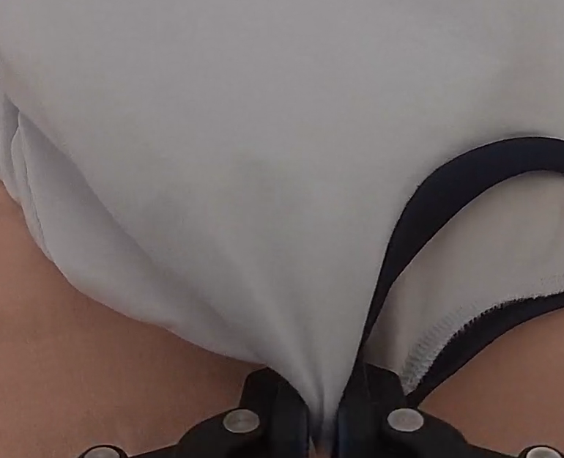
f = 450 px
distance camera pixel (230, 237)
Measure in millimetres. 101 millimetres.
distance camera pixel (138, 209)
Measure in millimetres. 105 millimetres.
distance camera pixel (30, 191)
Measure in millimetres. 123 millimetres.
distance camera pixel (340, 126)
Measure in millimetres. 120 millimetres.
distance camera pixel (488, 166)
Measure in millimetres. 130 millimetres.
